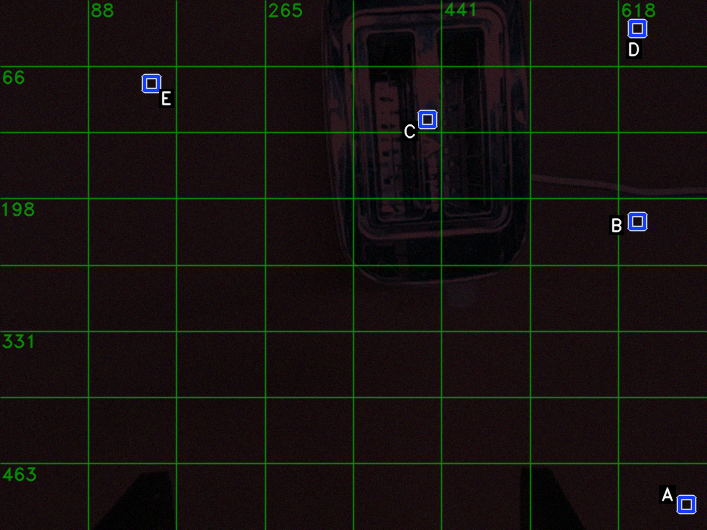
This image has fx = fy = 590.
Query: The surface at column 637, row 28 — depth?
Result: About 59.5cm.
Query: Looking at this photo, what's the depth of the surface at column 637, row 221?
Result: It's roughly 62.8cm from the lens.
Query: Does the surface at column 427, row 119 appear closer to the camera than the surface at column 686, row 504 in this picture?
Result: Yep
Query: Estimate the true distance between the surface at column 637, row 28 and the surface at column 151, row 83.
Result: Straight line: 50.7cm.
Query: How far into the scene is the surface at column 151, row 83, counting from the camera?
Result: It's about 61.6cm away.
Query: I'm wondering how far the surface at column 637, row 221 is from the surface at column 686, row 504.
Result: Roughly 35.3cm.
